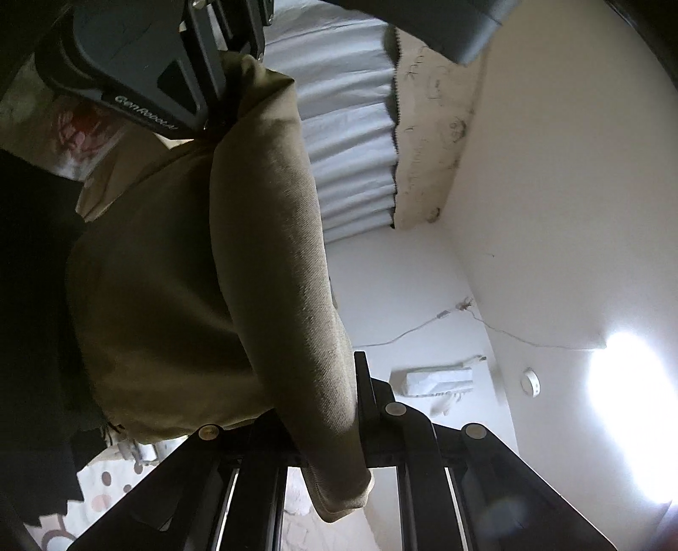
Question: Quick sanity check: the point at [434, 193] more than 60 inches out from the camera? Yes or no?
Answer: No.

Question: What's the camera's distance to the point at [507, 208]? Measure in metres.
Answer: Somewhere near 0.646 metres.

